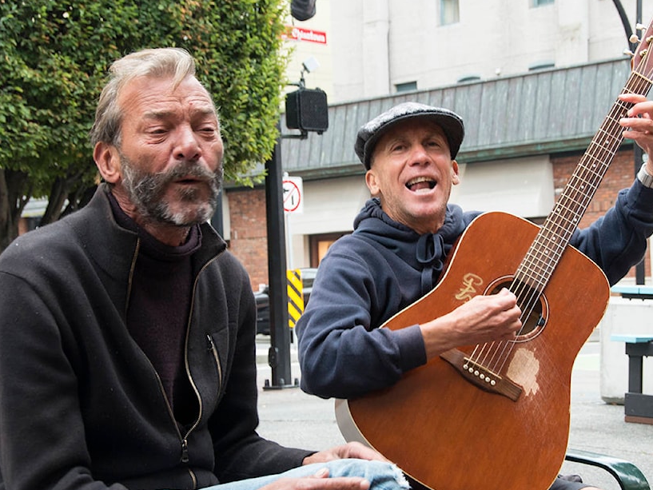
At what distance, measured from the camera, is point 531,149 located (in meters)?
19.1

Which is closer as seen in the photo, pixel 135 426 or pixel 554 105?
pixel 135 426

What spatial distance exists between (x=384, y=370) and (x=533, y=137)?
16.9m

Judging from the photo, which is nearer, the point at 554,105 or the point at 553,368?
the point at 553,368

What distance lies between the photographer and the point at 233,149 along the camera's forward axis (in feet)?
24.6

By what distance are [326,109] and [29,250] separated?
7.66m

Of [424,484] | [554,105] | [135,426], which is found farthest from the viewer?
[554,105]

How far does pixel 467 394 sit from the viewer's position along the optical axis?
267 centimetres

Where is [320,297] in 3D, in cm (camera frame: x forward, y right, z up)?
(276, -2, -15)

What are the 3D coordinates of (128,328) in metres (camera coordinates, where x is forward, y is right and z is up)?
(2.22, -0.45, -0.19)

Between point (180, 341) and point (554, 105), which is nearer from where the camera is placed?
point (180, 341)

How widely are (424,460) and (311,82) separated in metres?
16.6

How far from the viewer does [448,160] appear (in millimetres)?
3018

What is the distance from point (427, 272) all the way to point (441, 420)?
46cm

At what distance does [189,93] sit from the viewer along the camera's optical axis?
7.67 ft

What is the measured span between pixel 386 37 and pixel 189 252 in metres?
6.41

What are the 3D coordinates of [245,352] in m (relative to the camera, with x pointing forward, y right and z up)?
(2.59, -0.22, -0.29)

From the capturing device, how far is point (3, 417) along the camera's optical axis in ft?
6.35

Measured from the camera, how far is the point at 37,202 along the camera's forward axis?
23.2m

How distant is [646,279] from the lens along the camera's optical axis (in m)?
18.7

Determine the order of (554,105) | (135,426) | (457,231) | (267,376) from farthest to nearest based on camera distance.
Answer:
(554,105) → (267,376) → (457,231) → (135,426)

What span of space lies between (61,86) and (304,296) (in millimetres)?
11949

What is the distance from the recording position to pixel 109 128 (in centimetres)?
233
